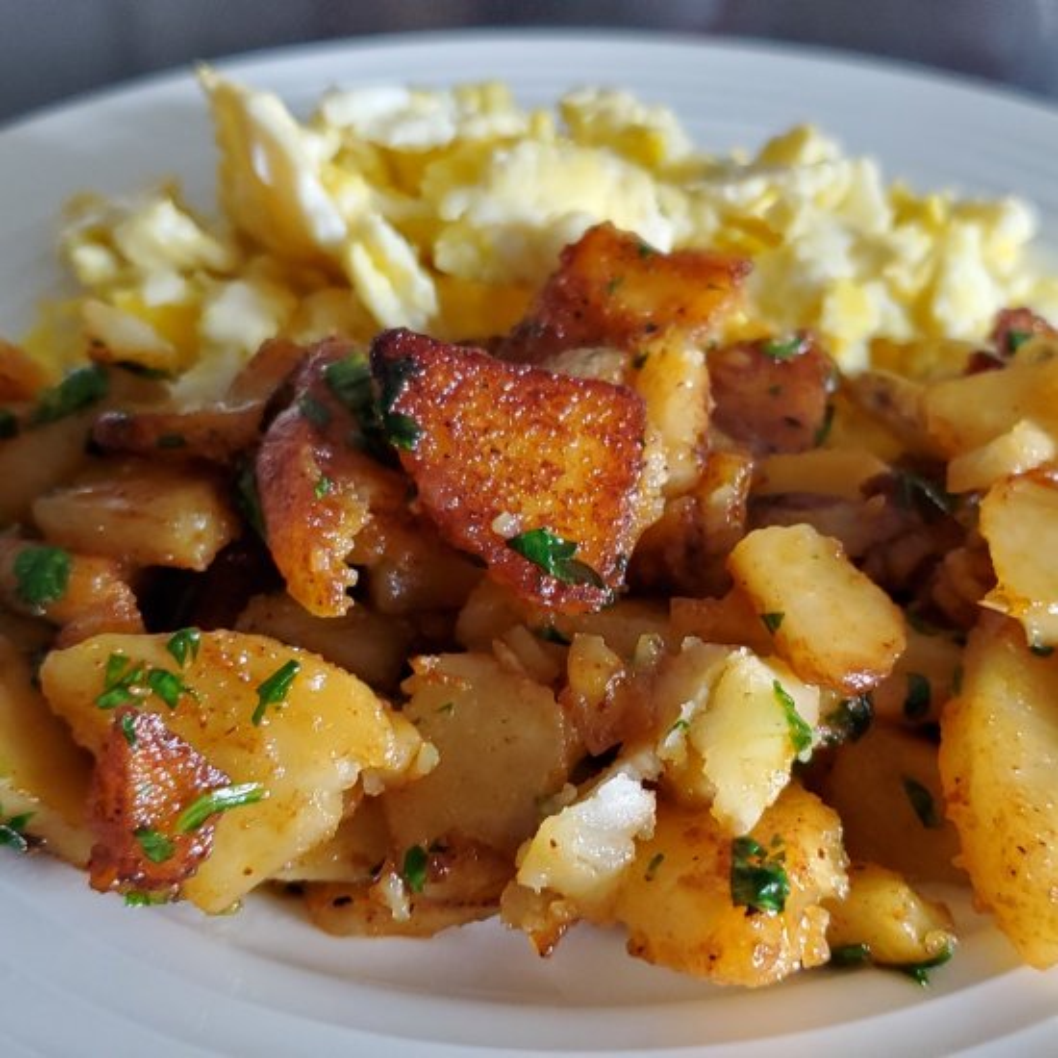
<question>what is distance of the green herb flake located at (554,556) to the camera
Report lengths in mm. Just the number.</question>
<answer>248</answer>
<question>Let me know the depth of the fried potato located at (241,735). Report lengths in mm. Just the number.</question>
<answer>234</answer>
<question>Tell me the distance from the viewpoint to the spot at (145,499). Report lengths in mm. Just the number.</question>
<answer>260</answer>
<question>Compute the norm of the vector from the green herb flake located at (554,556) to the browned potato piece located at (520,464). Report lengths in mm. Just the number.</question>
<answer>12</answer>
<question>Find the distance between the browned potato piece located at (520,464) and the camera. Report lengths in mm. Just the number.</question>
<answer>251</answer>
